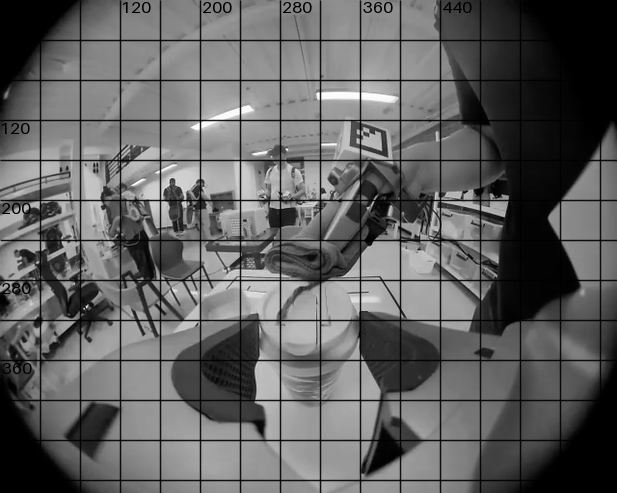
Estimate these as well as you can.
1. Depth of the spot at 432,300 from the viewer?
1.29 m.
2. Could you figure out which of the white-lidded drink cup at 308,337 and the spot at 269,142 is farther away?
The spot at 269,142.
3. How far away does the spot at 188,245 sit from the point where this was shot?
3.53 m.
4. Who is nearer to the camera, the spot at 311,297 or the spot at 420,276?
The spot at 311,297.
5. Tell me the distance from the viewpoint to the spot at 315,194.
5.14 m.
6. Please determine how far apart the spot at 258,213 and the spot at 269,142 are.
4.36 m.
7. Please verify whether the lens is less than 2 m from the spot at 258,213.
Yes.
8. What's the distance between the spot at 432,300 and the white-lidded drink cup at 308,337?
1.94 m.
